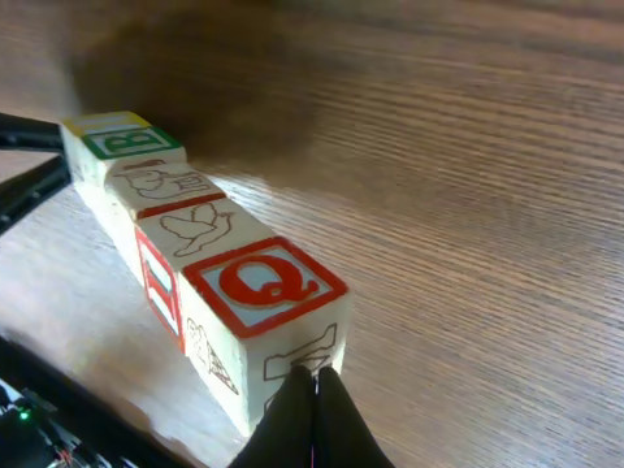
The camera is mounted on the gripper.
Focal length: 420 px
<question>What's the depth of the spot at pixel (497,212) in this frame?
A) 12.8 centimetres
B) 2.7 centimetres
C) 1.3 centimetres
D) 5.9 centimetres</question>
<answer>A</answer>
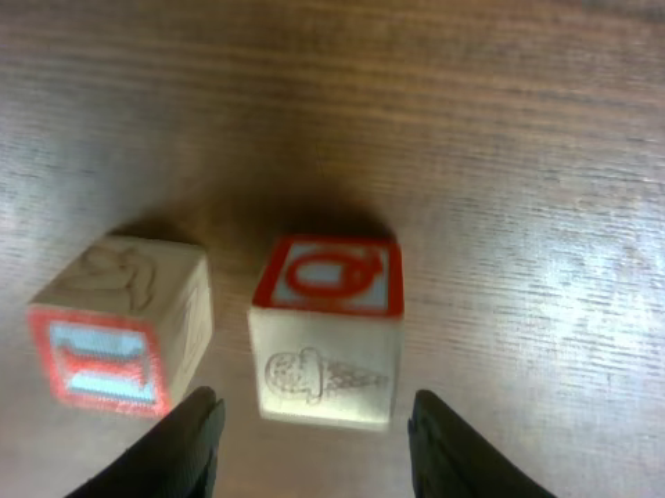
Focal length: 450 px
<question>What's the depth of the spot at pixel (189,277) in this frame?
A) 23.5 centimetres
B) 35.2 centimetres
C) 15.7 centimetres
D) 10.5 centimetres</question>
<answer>D</answer>
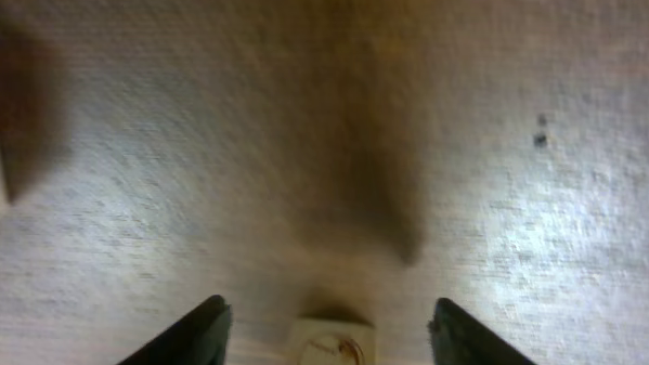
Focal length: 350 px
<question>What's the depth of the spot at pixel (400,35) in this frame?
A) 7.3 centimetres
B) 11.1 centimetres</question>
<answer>A</answer>
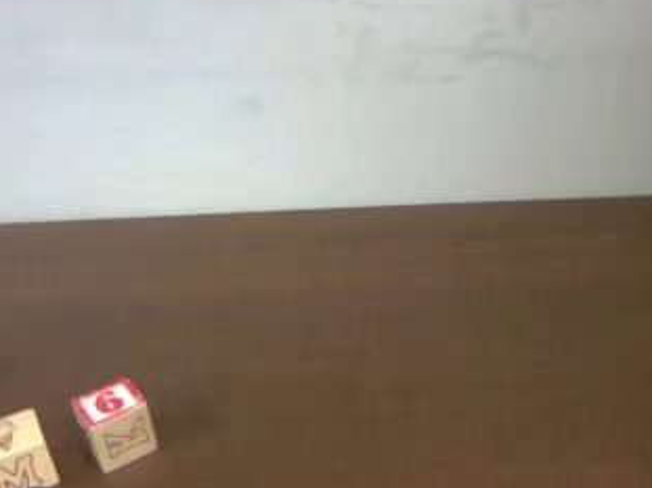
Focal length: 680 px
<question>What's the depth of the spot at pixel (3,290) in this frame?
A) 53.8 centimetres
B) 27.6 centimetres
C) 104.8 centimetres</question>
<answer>A</answer>
